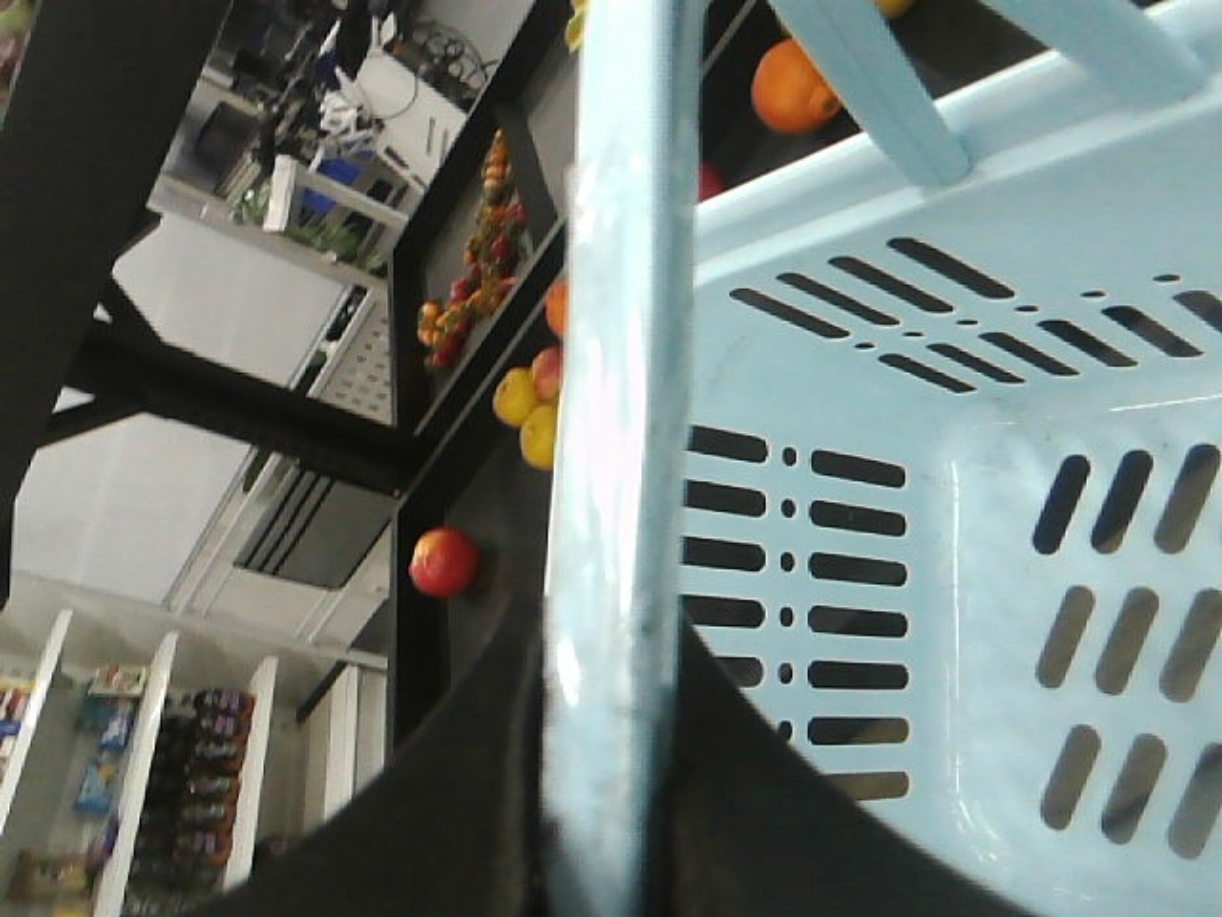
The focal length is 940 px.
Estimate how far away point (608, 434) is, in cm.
9.2
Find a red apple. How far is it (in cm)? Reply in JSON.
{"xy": [443, 568], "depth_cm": 124.1}
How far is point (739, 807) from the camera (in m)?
0.072
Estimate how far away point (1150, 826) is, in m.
0.265
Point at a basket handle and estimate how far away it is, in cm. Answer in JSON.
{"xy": [1114, 39], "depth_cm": 16.0}
